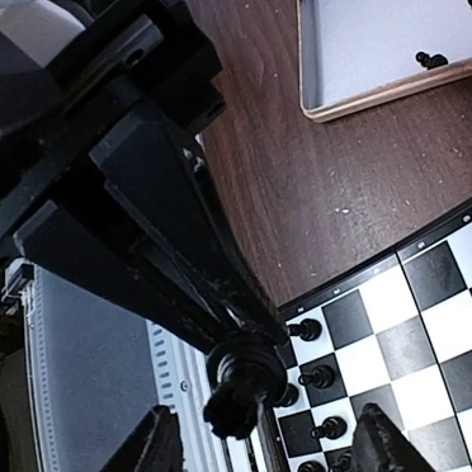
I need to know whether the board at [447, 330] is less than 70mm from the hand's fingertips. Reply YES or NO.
NO
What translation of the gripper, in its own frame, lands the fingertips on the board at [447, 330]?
103mm to the right, 68mm down, 105mm forward
